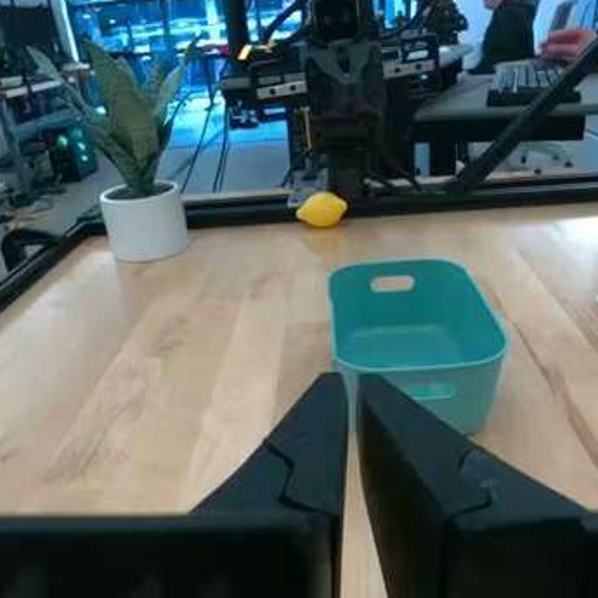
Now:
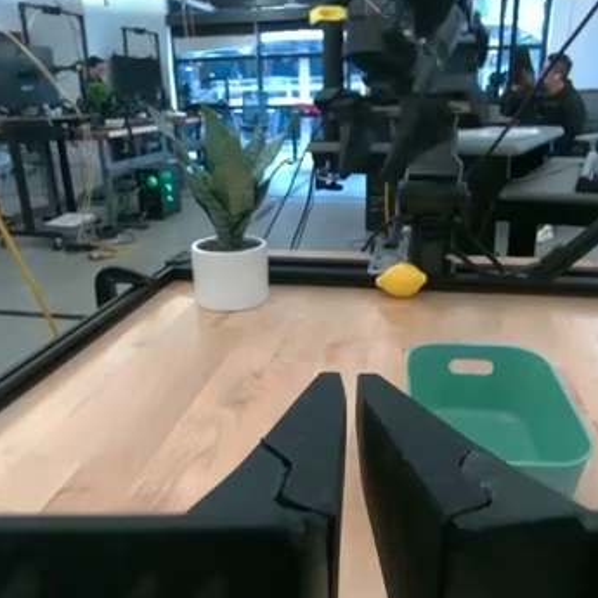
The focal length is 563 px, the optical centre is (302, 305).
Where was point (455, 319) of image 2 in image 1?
[377, 243]
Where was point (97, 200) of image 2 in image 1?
[5, 167]
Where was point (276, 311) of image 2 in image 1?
[198, 254]
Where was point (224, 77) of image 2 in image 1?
[126, 22]
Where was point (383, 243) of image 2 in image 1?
[302, 176]
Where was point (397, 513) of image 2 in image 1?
on the gripper
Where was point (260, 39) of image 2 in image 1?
out of view
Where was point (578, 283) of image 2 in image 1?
[493, 195]
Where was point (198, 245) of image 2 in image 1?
[107, 195]
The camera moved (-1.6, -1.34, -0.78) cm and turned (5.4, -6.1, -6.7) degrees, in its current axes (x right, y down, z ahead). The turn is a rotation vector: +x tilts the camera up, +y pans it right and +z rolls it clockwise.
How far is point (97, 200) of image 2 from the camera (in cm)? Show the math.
In image 1: (5, 167)
Lens distortion: small
Corrected for the turn = (5, 167) rotated by (-5.4, 6.1, 6.7) degrees = (96, 199)
Shift in x = 96 - 97 = -1 px, too small to triangulate
Estimated depth: about 454.7 cm
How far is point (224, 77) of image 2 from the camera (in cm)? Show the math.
In image 1: (126, 22)
Lens distortion: small
Corrected for the turn = (126, 22) rotated by (-5.4, 6.1, 6.7) degrees = (224, 77)
Shift in x = 224 - 224 = 0 px, too small to triangulate
Estimated depth: about 435.5 cm
